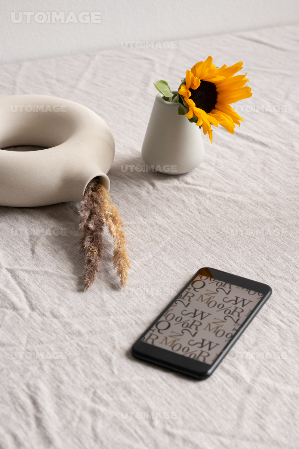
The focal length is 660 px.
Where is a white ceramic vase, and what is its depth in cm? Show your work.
Location: (171, 139)
Edges: (157, 95), (182, 173)
Apparent span = sqrt((182 - 157)^2 + (173 - 95)^2) = 82 px
True span ≈ 9.8 cm
Depth = focal length * true span / apparent span = 660 * 9.8 / 82 = 78.9 cm
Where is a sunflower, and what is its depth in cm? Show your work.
Location: (213, 95)
Edges: (200, 126), (225, 65)
Apparent span = sqrt((225 - 200)^2 + (126 - 65)^2) = 66 px
True span ≈ 7.3 cm
Depth = focal length * true span / apparent span = 660 * 7.3 / 66 = 73.0 cm
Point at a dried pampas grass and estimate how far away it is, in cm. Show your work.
Location: (95, 229)
Edges: (94, 178), (122, 286)
Apparent span = sqrt((122 - 94)^2 + (286 - 178)^2) = 112 px
True span ≈ 11.9 cm
Depth = focal length * true span / apparent span = 660 * 11.9 / 112 = 70.1 cm
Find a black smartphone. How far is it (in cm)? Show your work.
Location: (201, 323)
Edges: (151, 362), (255, 281)
Apparent span = sqrt((255 - 151)^2 + (362 - 281)^2) = 132 px
True span ≈ 12.4 cm
Depth = focal length * true span / apparent span = 660 * 12.4 / 132 = 62.0 cm
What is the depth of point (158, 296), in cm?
66.2
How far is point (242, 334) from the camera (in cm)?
62.6
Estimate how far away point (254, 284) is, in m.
0.665
